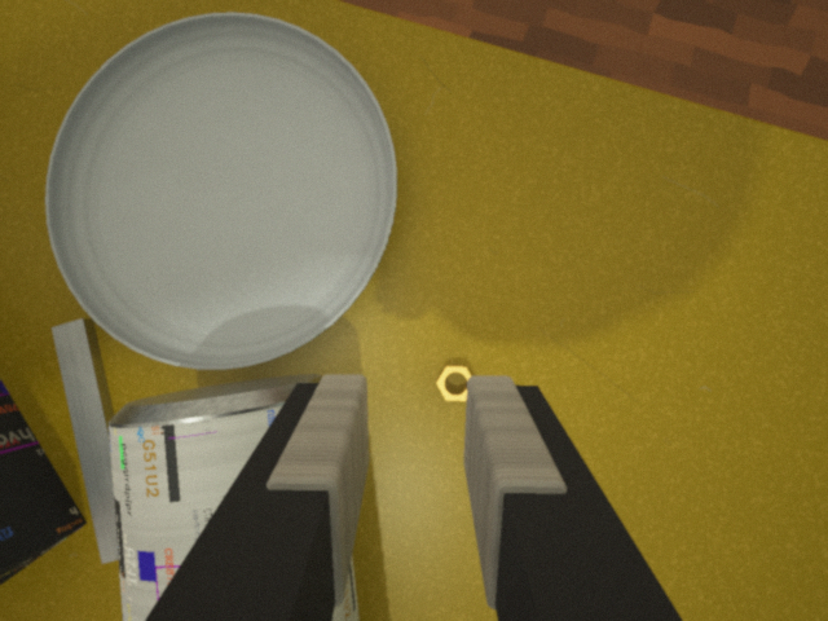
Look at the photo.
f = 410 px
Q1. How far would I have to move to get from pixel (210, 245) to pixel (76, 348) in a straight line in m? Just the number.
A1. 0.069

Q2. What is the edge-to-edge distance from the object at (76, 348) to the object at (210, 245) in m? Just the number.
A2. 0.010

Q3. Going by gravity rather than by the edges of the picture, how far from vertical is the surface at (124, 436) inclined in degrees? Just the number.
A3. 65

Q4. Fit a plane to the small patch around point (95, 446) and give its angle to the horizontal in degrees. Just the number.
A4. 0

